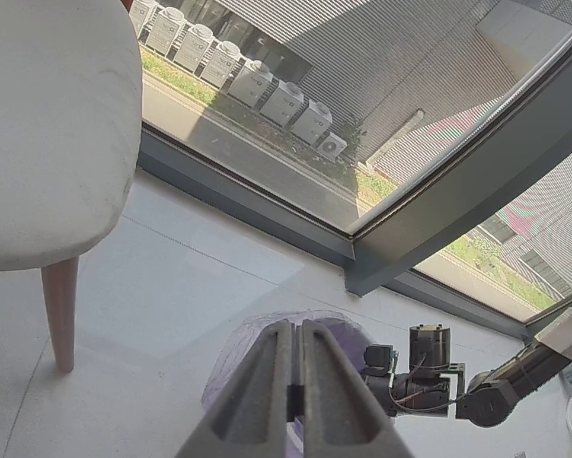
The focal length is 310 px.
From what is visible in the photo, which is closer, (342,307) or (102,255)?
(102,255)

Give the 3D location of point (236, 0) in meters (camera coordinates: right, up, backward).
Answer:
(-0.096, 0.428, -0.482)

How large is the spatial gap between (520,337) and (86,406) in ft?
6.76

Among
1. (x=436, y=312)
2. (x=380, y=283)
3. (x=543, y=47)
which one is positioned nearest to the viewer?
(x=543, y=47)

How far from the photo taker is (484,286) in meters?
1.23

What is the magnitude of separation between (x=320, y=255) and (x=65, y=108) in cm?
80.3

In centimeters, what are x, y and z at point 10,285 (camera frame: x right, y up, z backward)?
(-44.4, -11.2, -40.6)

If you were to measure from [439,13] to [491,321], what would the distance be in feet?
4.62

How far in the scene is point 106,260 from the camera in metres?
0.54

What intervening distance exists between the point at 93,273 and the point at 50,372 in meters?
0.19

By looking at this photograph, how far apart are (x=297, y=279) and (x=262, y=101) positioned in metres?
0.46

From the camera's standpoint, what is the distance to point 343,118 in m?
0.67

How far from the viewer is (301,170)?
0.79 meters

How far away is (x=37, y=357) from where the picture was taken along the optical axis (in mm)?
390

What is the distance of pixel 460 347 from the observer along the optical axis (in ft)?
3.69

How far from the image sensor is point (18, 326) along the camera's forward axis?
1.279 feet

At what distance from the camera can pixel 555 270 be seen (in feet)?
3.79

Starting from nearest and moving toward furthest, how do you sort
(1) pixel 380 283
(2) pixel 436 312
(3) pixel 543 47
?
(3) pixel 543 47
(1) pixel 380 283
(2) pixel 436 312

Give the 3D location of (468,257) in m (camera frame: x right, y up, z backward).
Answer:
(0.677, -0.127, -1.066)

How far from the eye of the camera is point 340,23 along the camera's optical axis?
50.7cm

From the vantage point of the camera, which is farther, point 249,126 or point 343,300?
point 343,300

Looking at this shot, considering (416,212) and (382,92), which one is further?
(416,212)

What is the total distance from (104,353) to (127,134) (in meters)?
0.44
